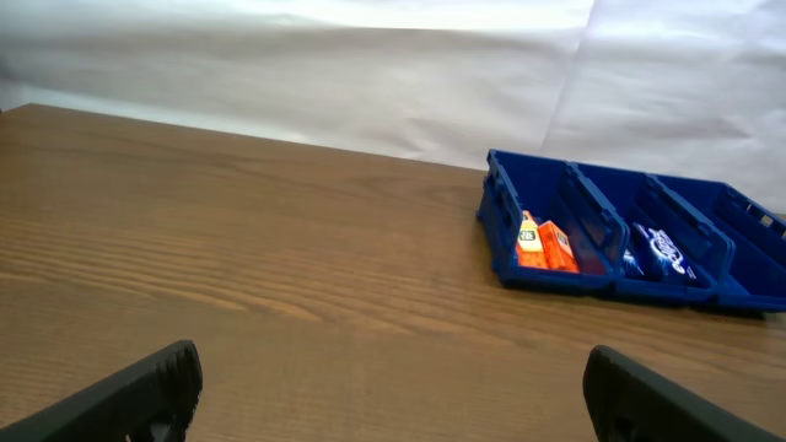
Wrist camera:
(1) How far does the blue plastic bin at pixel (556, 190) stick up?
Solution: 8.2 cm
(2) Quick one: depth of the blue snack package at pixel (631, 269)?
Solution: 38.0 cm
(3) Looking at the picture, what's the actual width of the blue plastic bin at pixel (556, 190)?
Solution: 16.0 cm
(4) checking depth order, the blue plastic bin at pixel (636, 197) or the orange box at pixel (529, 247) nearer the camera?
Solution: The orange box
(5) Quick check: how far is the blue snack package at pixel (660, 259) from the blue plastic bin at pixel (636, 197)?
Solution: 11.9 cm
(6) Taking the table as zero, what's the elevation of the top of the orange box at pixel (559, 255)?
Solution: 4.2 cm
